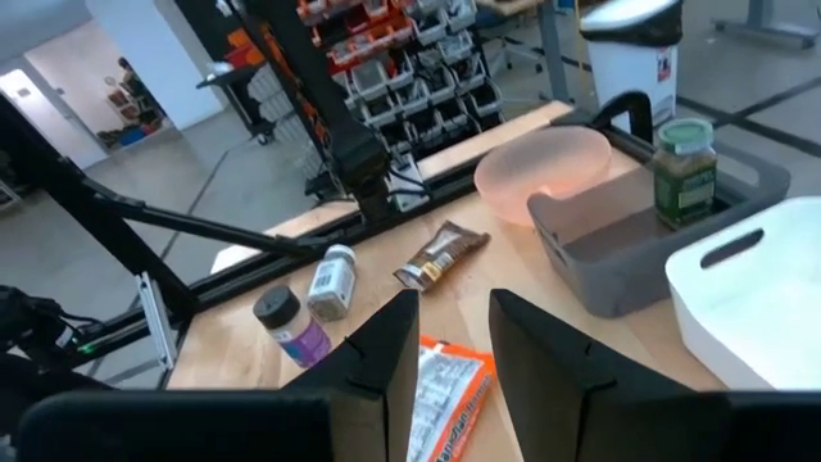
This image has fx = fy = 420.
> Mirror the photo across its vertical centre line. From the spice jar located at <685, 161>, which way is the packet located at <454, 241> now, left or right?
Right
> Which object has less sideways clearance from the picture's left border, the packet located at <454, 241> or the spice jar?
The packet
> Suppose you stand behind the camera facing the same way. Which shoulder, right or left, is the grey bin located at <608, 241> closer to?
Right
